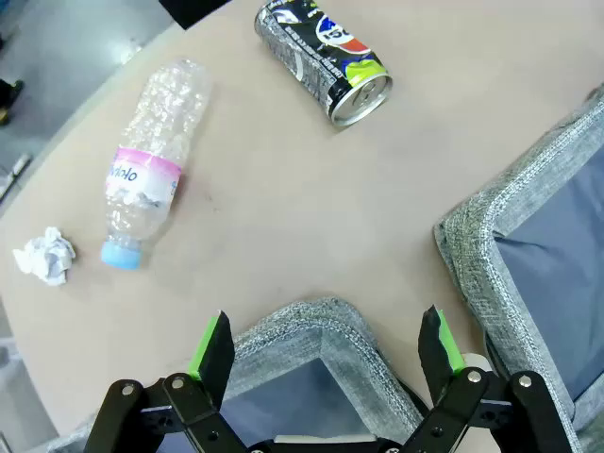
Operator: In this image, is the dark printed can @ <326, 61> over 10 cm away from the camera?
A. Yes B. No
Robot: A
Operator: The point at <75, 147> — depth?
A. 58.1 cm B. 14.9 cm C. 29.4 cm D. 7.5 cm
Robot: C
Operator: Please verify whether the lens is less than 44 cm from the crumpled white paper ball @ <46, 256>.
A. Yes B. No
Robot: A
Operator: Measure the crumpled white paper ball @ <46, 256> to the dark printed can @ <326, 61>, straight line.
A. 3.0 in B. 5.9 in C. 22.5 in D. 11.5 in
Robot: D
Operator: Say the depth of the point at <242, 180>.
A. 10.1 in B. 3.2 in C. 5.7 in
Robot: A
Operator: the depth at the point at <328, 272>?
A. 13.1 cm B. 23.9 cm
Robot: B
